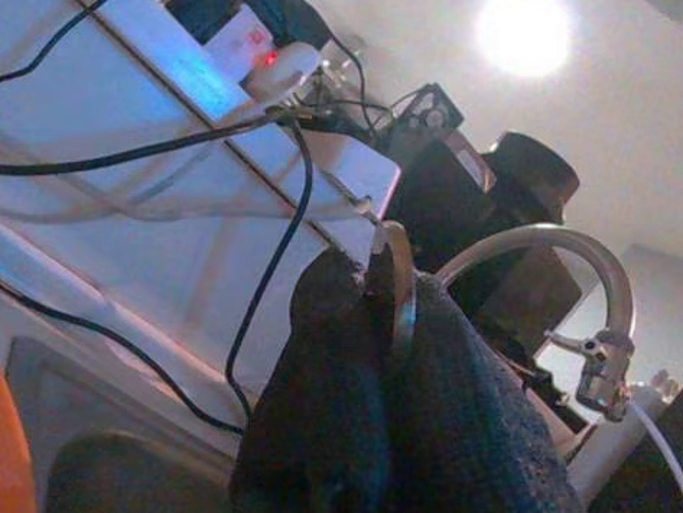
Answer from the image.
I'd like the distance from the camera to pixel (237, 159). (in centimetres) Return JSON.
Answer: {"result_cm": 48.7}
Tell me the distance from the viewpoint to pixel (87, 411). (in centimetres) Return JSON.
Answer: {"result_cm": 39.9}
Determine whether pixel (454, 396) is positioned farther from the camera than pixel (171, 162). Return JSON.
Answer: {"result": false}
